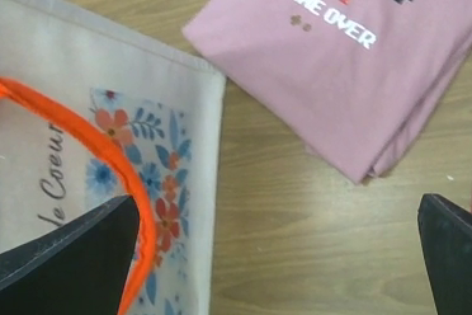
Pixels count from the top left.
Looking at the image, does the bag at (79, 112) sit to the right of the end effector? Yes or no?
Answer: no
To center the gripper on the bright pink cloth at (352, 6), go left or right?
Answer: right
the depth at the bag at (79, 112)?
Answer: approx. 13.8 in
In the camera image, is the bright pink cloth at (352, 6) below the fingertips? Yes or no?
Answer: no
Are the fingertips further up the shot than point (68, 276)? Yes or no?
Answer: yes
